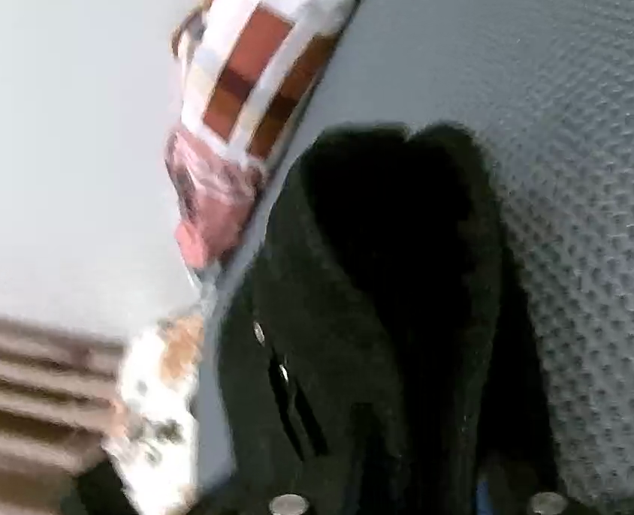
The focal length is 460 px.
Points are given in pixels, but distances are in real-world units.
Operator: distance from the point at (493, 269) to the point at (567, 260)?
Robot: 2 centimeters.
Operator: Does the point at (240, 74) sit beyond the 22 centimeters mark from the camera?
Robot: Yes.
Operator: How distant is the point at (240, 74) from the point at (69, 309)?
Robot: 102 centimeters.
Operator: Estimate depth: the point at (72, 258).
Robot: 103 centimeters.
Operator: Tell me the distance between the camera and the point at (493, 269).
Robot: 12 centimeters.
